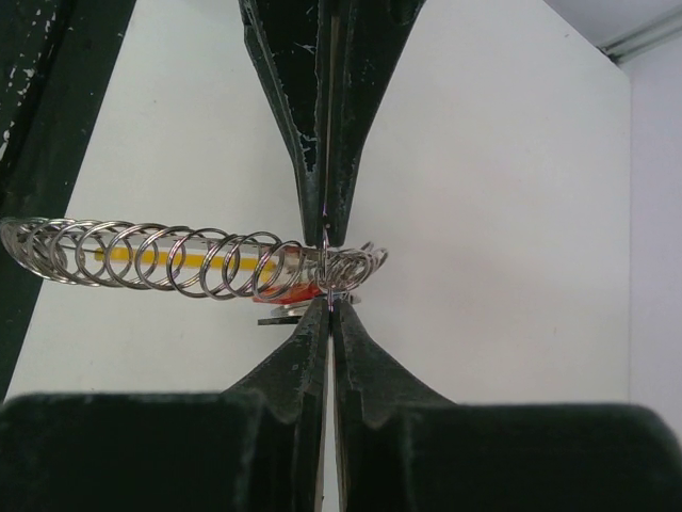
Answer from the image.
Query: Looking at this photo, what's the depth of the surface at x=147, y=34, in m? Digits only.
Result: 0.329
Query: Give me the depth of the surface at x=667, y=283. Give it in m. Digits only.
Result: 0.622
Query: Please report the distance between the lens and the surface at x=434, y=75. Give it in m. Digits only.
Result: 0.491
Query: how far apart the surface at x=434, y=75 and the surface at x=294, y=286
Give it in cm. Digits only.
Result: 41.1
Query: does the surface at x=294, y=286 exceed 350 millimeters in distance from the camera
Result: No
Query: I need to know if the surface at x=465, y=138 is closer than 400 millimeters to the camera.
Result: No
